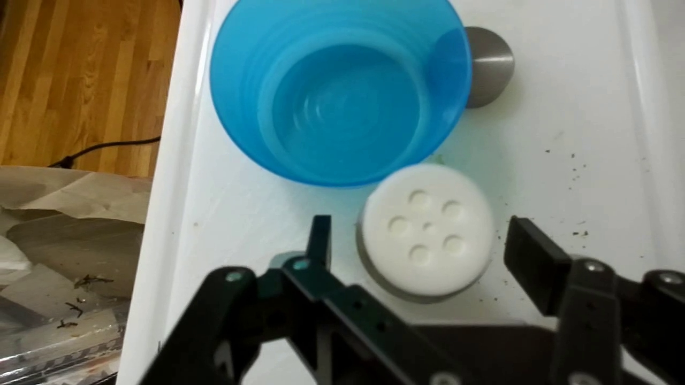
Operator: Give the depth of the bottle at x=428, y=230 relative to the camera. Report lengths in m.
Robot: It's about 0.114 m away.
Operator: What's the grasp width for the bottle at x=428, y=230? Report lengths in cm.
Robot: It measures about 3.9 cm.
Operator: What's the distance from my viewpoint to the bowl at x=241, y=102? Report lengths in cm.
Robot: Roughly 19.9 cm.
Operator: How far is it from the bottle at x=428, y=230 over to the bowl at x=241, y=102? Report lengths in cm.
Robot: 12.8 cm or so.
